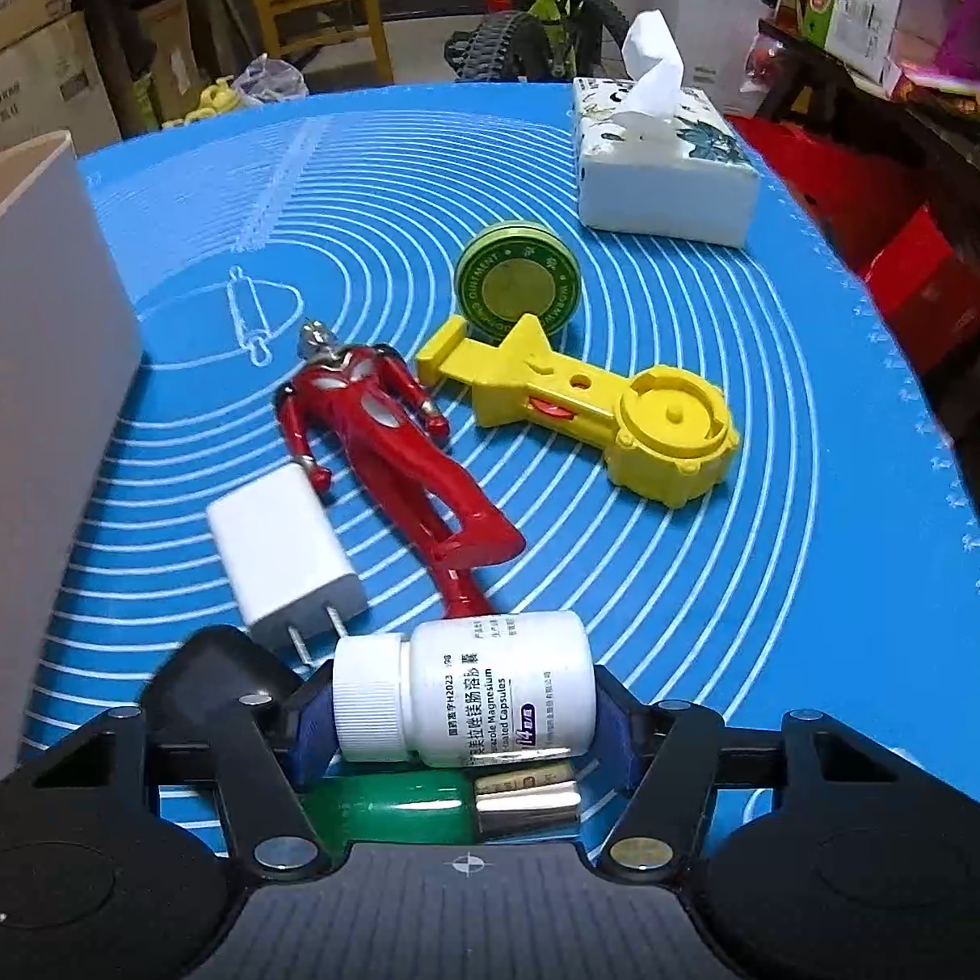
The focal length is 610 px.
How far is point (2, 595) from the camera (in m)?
0.144
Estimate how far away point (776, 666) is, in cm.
16.4
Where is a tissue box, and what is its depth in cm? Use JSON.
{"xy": [662, 178], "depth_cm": 24.1}
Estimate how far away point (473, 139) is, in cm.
34.2
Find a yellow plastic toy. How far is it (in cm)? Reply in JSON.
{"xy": [585, 399], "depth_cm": 19.2}
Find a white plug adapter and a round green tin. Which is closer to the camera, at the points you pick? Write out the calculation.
White plug adapter: at (281, 554), depth ≈ 16.5 cm
Round green tin: at (517, 283), depth ≈ 21.0 cm
Comparison: 16.5 < 21.0
Closer to the camera: white plug adapter
